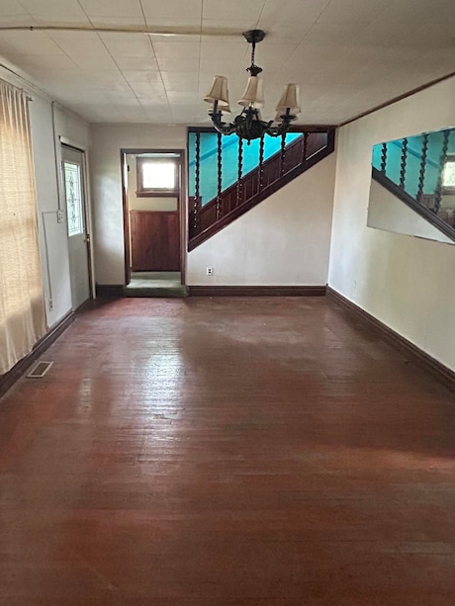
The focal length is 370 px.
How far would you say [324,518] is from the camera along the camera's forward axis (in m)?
1.94

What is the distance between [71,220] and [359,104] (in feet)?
11.8

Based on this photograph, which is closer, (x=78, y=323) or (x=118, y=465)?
(x=118, y=465)

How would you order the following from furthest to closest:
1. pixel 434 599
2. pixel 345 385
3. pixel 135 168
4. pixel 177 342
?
pixel 135 168, pixel 177 342, pixel 345 385, pixel 434 599

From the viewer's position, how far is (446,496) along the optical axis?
213 centimetres

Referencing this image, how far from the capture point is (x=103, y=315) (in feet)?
15.5

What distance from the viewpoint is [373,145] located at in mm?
4295

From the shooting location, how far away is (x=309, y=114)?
453cm

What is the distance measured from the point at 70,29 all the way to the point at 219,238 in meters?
3.71

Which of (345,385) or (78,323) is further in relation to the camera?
(78,323)

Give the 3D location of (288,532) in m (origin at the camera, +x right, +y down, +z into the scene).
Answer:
(0.26, 1.03, 1.85)

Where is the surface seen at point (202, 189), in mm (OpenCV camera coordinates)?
(-442, -1948, 6187)

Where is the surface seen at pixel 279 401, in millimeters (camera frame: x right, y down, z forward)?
(371, 719, 2923)

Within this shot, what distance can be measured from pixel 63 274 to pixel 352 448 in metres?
3.37

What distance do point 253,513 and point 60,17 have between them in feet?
9.14

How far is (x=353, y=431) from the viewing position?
8.63 feet

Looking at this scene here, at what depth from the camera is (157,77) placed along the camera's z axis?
2.94 m

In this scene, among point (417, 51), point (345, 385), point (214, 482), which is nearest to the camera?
point (214, 482)

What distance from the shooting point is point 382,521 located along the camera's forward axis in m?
1.95

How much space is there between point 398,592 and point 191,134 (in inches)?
211

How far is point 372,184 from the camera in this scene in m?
4.29

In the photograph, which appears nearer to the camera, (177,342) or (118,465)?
(118,465)

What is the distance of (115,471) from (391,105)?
419 centimetres
